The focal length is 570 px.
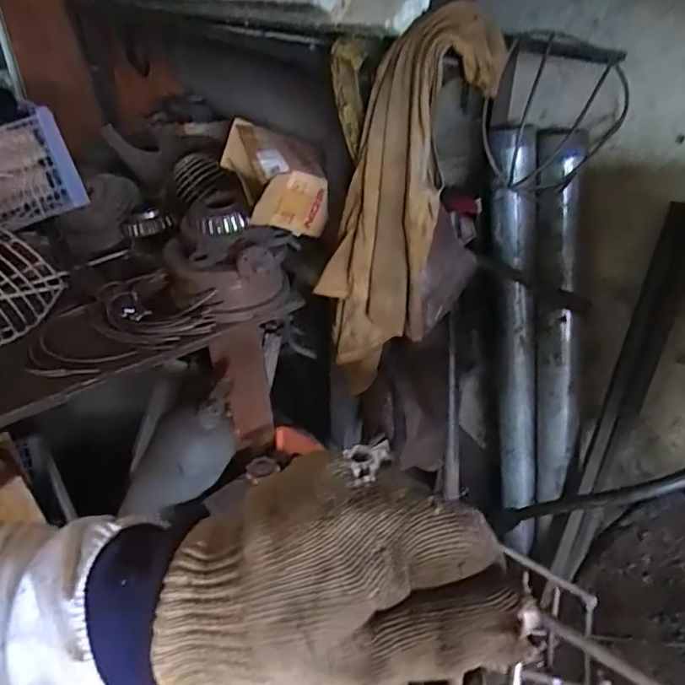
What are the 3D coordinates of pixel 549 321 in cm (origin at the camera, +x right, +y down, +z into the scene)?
(39.7, -4.0, 108.9)

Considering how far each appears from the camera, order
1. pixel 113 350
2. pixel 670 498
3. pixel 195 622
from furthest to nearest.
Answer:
pixel 113 350 > pixel 670 498 > pixel 195 622

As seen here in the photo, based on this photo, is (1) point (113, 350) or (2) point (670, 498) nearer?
(2) point (670, 498)

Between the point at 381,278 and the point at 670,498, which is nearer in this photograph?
the point at 670,498

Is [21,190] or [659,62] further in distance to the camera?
[21,190]

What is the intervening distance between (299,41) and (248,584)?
0.943 metres

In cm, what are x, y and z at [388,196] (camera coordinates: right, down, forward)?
(6.4, -20.3, 78.8)

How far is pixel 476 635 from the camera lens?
19.0 cm

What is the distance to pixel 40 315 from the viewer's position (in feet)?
3.289

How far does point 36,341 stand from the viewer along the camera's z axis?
0.977 metres

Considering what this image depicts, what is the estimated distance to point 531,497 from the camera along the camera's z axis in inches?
48.28

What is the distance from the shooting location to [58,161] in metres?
1.132

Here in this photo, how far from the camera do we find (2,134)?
1071 millimetres

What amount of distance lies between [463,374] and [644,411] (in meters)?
0.389

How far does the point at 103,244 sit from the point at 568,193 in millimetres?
932

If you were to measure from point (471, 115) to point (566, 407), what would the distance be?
2.042 feet

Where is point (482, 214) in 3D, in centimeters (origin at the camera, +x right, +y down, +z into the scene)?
(27.5, -25.1, 111.4)

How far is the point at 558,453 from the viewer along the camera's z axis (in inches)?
46.24

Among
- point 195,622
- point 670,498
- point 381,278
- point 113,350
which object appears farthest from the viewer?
point 113,350

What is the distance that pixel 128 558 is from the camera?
240 mm

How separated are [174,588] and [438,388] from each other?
0.925m

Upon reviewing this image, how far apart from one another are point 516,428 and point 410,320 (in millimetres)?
489

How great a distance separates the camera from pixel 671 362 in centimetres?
103.5
